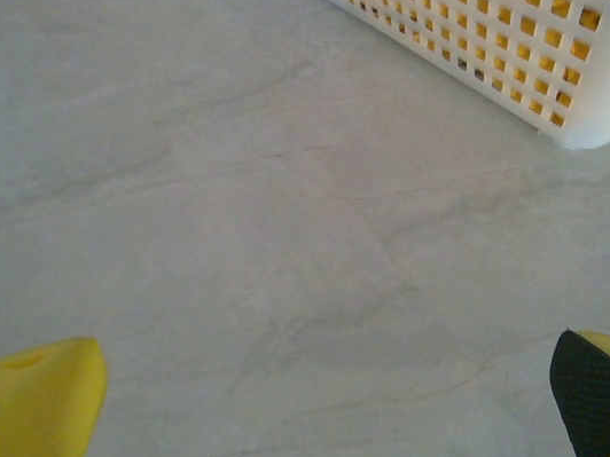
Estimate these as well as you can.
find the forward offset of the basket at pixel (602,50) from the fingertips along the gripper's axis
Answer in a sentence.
I'd say 3.4 in.
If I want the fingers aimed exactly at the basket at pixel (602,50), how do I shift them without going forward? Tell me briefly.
Roughly 3.6 in to the right and 1.9 in up.
